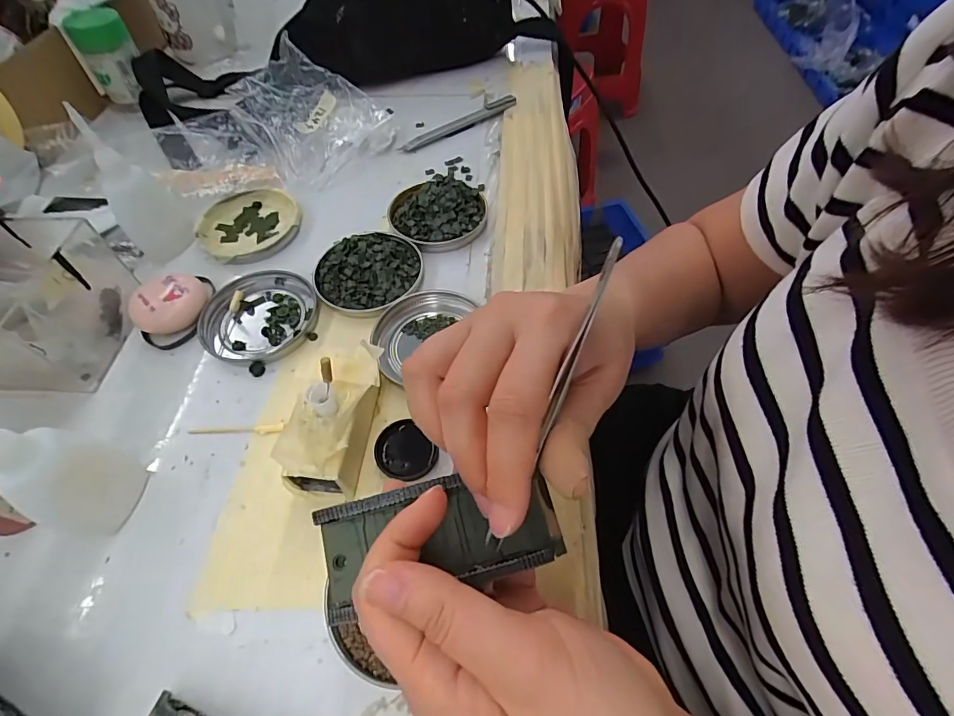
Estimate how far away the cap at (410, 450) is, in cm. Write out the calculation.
Edges: (383, 429), (425, 475)
Physical size parallel to the image plane: about 3.6 cm
Apparent size = sqrt((425 - 383)^2 + (475 - 429)^2) = 62 px
Focal length: about 470 px
Depth = focal length * physical size / apparent size = 470 * 3.6 / 62 = 27.3 cm
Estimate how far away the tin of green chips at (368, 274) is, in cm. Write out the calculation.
Edges: (313, 275), (422, 275)
Physical size parallel to the image plane: about 8.0 cm
Apparent size = 422 - 313 = 109 px
Depth = focal length * physical size / apparent size = 470 * 8.0 / 109 = 34.5 cm
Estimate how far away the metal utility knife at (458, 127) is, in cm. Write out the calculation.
Edges: (400, 150), (516, 98)
Physical size parallel to the image plane: about 12.4 cm
Apparent size = sqrt((516 - 400)^2 + (150 - 98)^2) = 127 px
Depth = focal length * physical size / apparent size = 470 * 12.4 / 127 = 45.9 cm
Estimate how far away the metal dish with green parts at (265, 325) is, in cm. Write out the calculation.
Edges: (198, 318), (317, 318)
Physical size parallel to the image plane: about 8.3 cm
Apparent size = 317 - 198 = 119 px
Depth = focal length * physical size / apparent size = 470 * 8.3 / 119 = 32.8 cm
